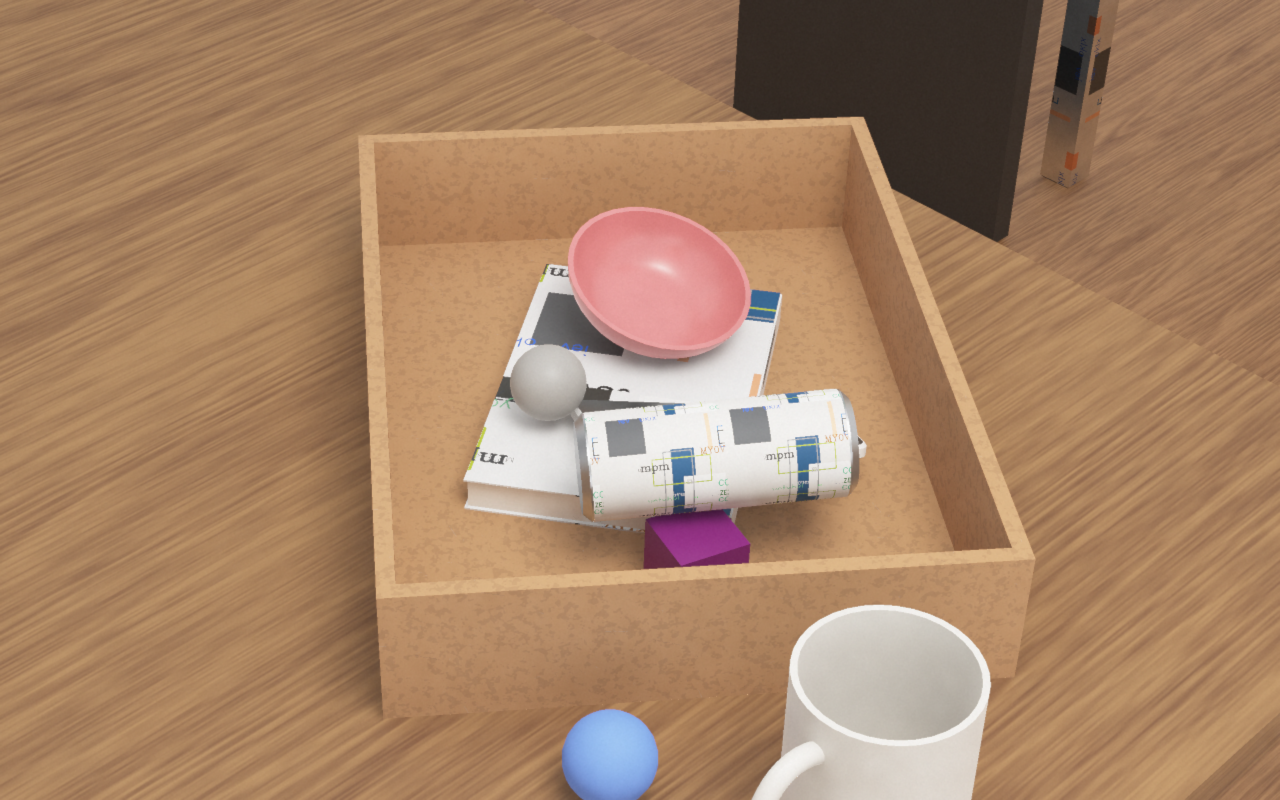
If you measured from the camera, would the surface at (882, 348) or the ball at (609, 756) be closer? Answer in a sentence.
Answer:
The ball at (609, 756) is closer to the camera.
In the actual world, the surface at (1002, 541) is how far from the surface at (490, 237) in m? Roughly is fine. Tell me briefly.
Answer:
Somewhere around 0.4 m.
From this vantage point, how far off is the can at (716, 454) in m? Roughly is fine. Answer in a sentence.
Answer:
The depth is 1.1 m.
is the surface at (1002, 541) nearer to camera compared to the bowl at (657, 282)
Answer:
yes
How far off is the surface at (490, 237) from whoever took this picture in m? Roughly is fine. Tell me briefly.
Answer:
1.4 m or so.
